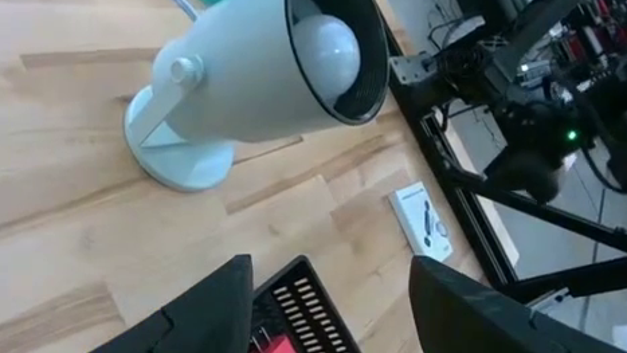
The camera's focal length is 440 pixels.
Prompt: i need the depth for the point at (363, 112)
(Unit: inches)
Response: 11.5 inches

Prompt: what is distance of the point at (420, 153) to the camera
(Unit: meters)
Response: 0.724 meters

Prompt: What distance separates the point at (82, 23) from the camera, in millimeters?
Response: 364 millimeters

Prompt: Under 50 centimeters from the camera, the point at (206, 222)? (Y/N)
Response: Y

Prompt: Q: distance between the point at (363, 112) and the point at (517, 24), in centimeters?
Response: 47.7 centimeters

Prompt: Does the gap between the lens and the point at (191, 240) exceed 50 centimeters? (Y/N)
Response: N

